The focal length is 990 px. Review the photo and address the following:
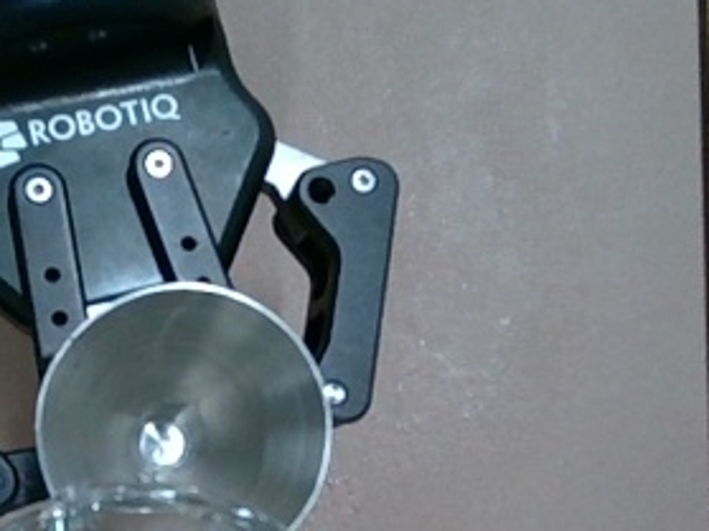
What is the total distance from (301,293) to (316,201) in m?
0.103

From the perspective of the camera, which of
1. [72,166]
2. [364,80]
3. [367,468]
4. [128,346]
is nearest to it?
[128,346]

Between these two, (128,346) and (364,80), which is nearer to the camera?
(128,346)

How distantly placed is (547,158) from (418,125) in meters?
0.043

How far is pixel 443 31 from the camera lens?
0.339 m

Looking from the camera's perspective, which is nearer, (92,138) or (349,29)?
(92,138)

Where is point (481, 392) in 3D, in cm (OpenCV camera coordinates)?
(3.9, 4.1, 31.6)

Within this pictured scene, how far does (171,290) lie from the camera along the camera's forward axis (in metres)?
0.161

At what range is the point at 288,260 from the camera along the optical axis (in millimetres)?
318

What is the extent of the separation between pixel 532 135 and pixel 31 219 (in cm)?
19.0

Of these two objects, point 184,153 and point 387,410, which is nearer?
point 184,153

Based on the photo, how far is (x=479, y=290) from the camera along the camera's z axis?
323mm

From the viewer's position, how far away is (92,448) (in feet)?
0.565

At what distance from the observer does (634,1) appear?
0.349m

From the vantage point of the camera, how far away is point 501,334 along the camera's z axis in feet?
1.053

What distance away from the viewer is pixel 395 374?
0.314m

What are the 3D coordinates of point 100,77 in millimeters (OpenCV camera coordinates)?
(-53, -38, 203)

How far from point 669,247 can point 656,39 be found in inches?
2.74

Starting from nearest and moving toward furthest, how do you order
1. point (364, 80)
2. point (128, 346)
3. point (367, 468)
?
point (128, 346) → point (367, 468) → point (364, 80)

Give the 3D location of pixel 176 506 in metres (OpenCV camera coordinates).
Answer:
(-0.026, 0.035, 0.139)

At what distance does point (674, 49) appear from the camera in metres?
0.347

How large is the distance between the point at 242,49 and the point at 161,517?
0.724 feet

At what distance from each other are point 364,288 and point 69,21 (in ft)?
0.257
